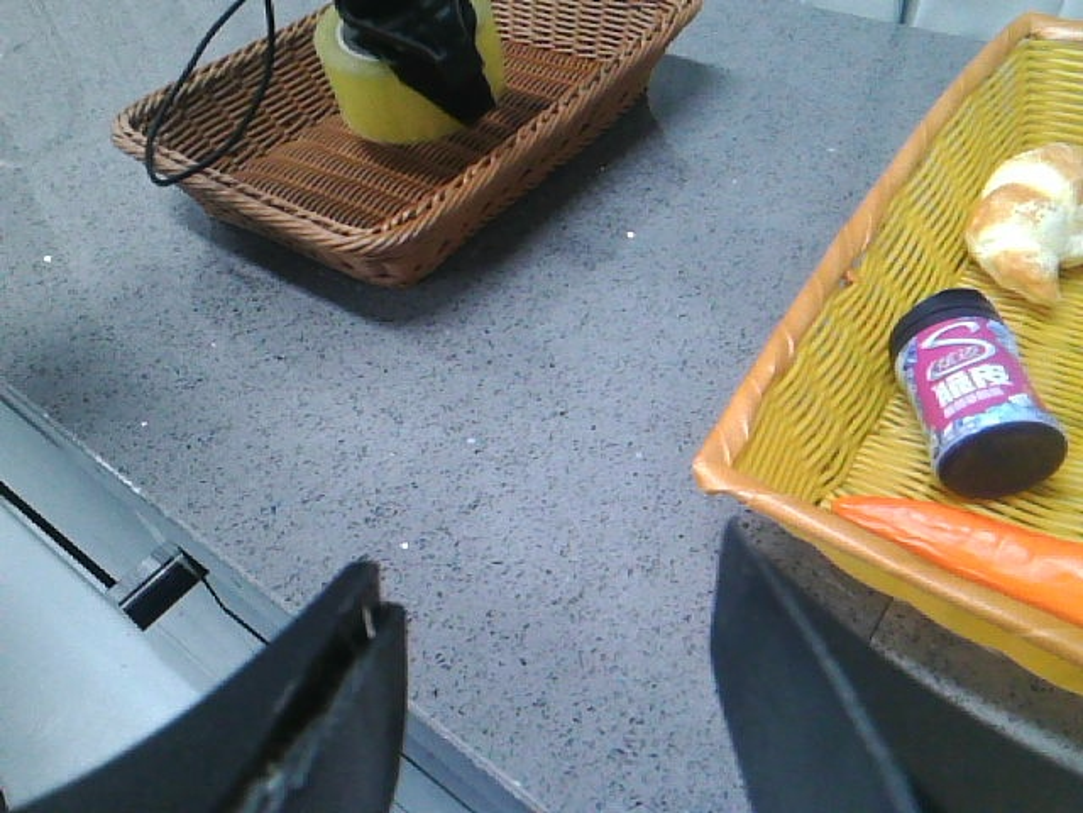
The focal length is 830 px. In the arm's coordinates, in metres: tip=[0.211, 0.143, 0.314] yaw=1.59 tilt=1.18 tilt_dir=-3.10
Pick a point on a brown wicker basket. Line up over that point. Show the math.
Brown wicker basket: pixel (369, 210)
Where the gripper would land: below the picture
Offset right in the picture ≈ -0.118 m
Offset up in the picture ≈ 0.388 m
Picture right, in the arm's axes = (cos(yaw), sin(yaw)) = (cos(1.59), sin(1.59)) = (-0.019, 1.000)
Picture up, in the arm's axes = (-sin(yaw), cos(yaw)) = (-1.000, -0.019)
Move = offset right × picture right + offset up × picture up = -0.118 × (-0.019, 1.000) + 0.388 × (-1.000, -0.019) = (-0.386, -0.125) m
Goal = tip + move = (0.211, 0.143) + (-0.386, -0.125) = (-0.175, 0.018) m
Distance to move = √((-0.386)² + (-0.125)²) = 0.406 m
Lined up to begin with (within 0.02 m)? 0.406 ≥ 0.02, so no
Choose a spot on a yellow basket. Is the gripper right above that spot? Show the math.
Yellow basket: pixel (818, 427)
Where the gripper would land: below the picture
Offset right in the picture ≈ 0.101 m
Offset up in the picture ≈ 0.176 m
Picture right, in the arm's axes = (cos(yaw), sin(yaw)) = (cos(1.59), sin(1.59)) = (-0.019, 1.000)
Picture up, in the arm's axes = (-sin(yaw), cos(yaw)) = (-1.000, -0.019)
Move = offset right × picture right + offset up × picture up = 0.101 × (-0.019, 1.000) + 0.176 × (-1.000, -0.019) = (-0.178, 0.098) m
Goal = tip + move = (0.211, 0.143) + (-0.178, 0.098) = (0.033, 0.241) m
Distance to move = √((-0.178)² + 0.098²) = 0.203 m
Lined up (within 0.02 m)? 0.203 ≥ 0.02, so no
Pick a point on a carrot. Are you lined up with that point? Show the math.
Carrot: pixel (1033, 566)
Where the gripper would land: below the picture
Offset right in the picture ≈ 0.157 m
Offset up in the picture ≈ 0.105 m
Picture right, in the arm's axes = (cos(yaw), sin(yaw)) = (cos(1.59), sin(1.59)) = (-0.019, 1.000)
Picture up, in the arm's axes = (-sin(yaw), cos(yaw)) = (-1.000, -0.019)
Move = offset right × picture right + offset up × picture up = 0.157 × (-0.019, 1.000) + 0.105 × (-1.000, -0.019) = (-0.108, 0.155) m
Goal = tip + move = (0.211, 0.143) + (-0.108, 0.155) = (0.103, 0.298) m
Distance to move = √((-0.108)² + 0.155²) = 0.189 m
Lined up (within 0.02 m)? 0.189 ≥ 0.02, so no
